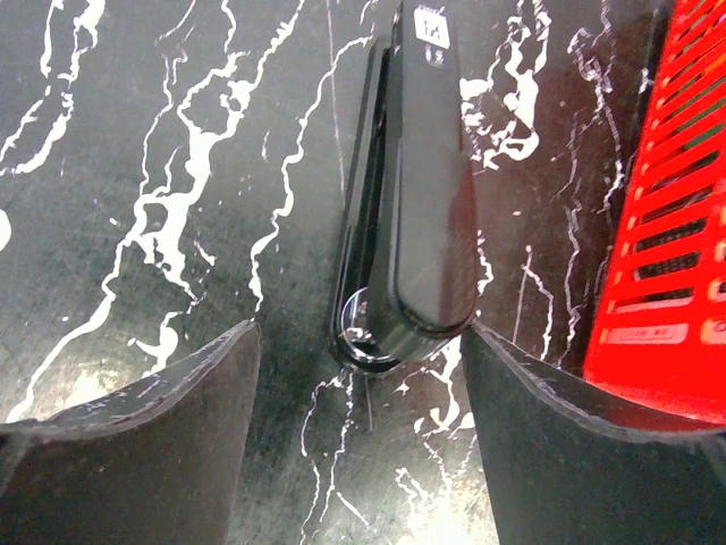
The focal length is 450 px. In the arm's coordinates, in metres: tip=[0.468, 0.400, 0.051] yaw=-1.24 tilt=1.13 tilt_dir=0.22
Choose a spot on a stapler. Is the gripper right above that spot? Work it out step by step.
Stapler: at (436, 193)
Spot straight below the gripper: (362, 335)
Gap right in the picture ≈ 0.016 m
Gap up in the picture ≈ 0.038 m
Picture right, in the arm's axes = (cos(yaw), sin(yaw)) = (cos(-1.24), sin(-1.24)) = (0.325, -0.946)
Picture up, in the arm's axes = (-sin(yaw), cos(yaw)) = (0.946, 0.325)
Move = gap right × picture right + gap up × picture up = 0.016 × (0.325, -0.946) + 0.038 × (0.946, 0.325) = (0.041, -0.003) m
New position = tip + move = (0.468, 0.400) + (0.041, -0.003) = (0.509, 0.397) m
Distance to move = √(0.041² + (-0.003)²) = 0.041 m
Lined up (within 0.02 m)? 0.041 ≥ 0.02, so no
